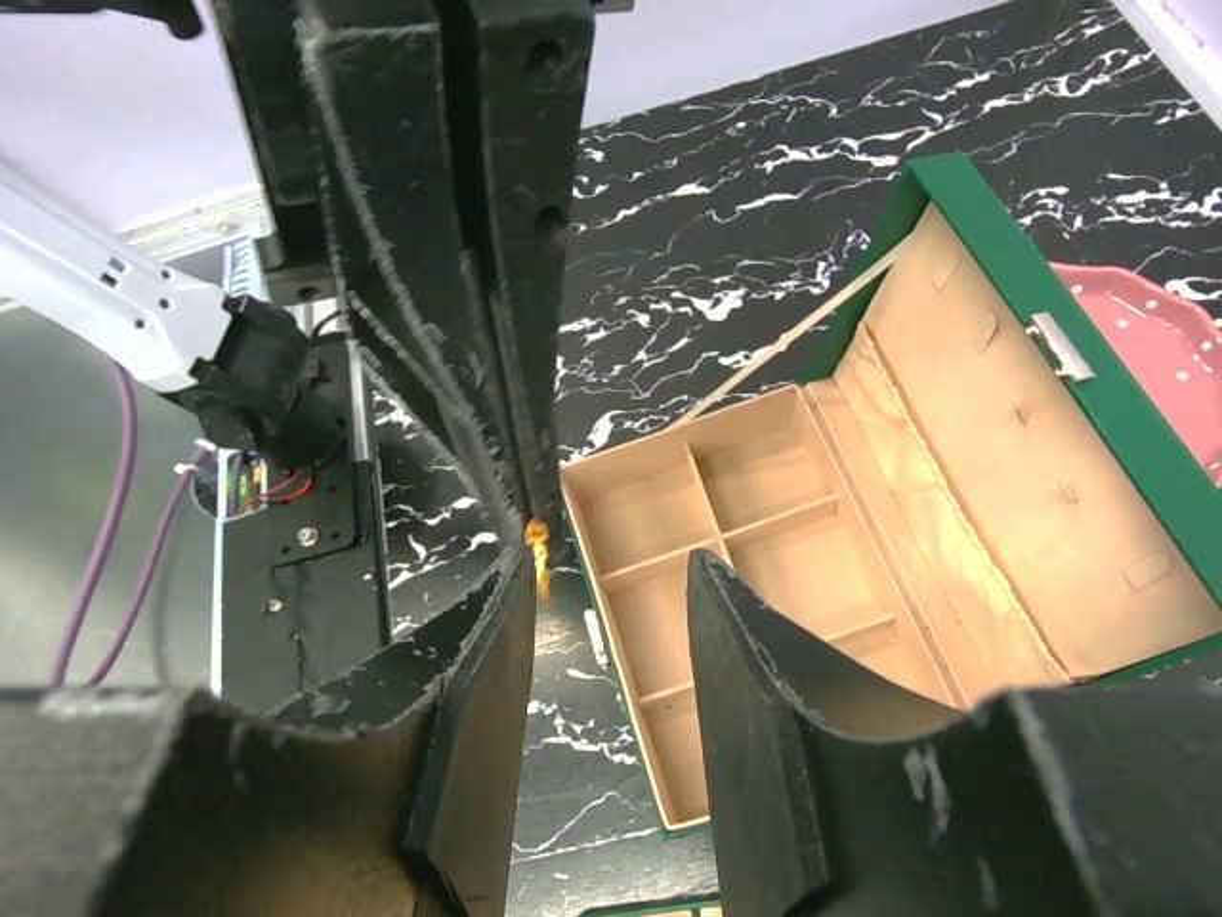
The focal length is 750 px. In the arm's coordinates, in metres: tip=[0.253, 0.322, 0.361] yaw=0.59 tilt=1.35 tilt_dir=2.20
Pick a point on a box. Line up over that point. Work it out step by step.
Box: pixel (974, 507)
Spot straight below the gripper: (704, 758)
Offset right in the image: about 0.149 m
Offset up in the image: about 0.104 m
Image right, in the arm's axes = (cos(yaw), sin(yaw)) = (cos(0.59), sin(0.59)) = (0.831, 0.556)
Image up, in the arm's axes = (-sin(yaw), cos(yaw)) = (-0.556, 0.831)
Move = offset right * image right + offset up * image up = 0.149 * (0.831, 0.556) + 0.104 * (-0.556, 0.831) = (0.066, 0.169) m
Goal = tip + move = (0.253, 0.322) + (0.066, 0.169) = (0.319, 0.491) m
Length of the move = sqrt(0.066^2 + 0.169^2) = 0.181 m
Lined up already (within 0.02 m)? 0.181 >= 0.02, so no
